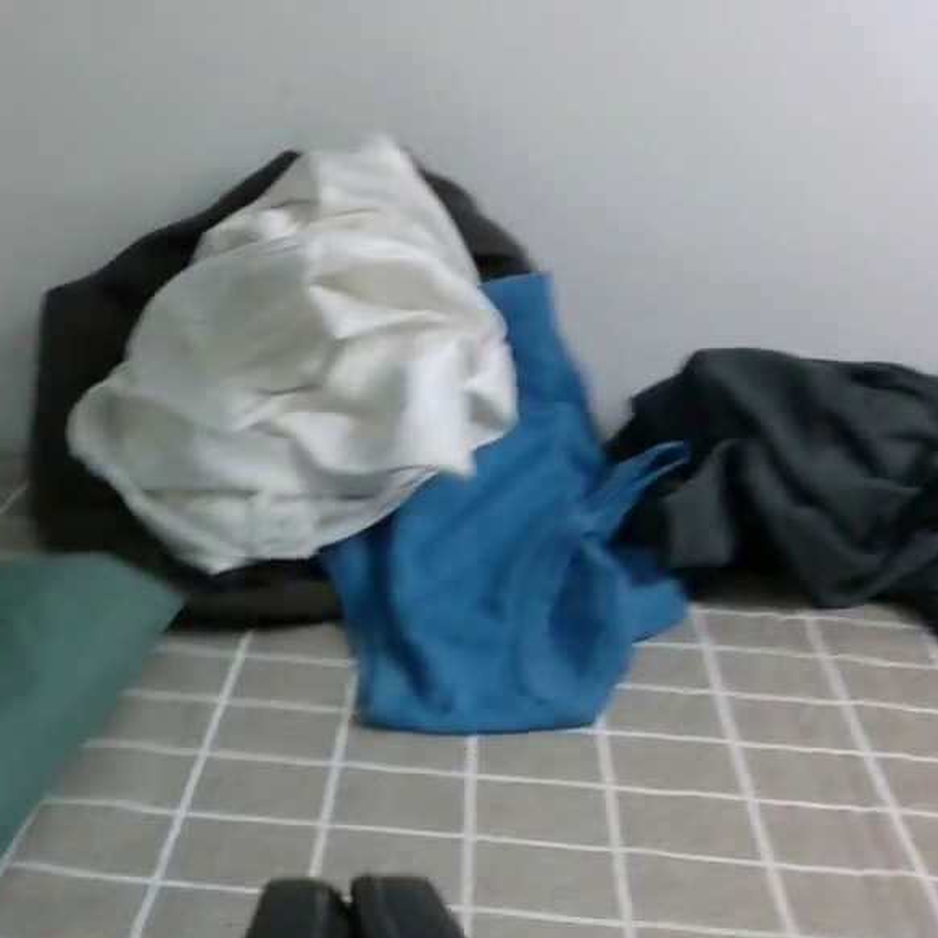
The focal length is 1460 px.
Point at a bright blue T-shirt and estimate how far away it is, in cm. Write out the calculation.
Location: (497, 598)
Endpoints: (429, 482), (669, 628)
Span in the image = sqrt((669 - 429)^2 + (628 - 482)^2) = 281 px
True span ≈ 12.4 cm
Distance = focal length * true span / span in the image = 1460 * 12.4 / 281 = 64.4 cm
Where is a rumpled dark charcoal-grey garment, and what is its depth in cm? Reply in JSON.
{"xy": [900, 485], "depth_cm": 67.4}
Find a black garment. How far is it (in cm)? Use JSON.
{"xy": [78, 482], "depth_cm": 67.7}
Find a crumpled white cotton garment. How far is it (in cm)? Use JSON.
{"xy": [303, 387], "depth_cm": 63.7}
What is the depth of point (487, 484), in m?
0.659
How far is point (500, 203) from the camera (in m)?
0.724
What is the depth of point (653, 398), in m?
0.718
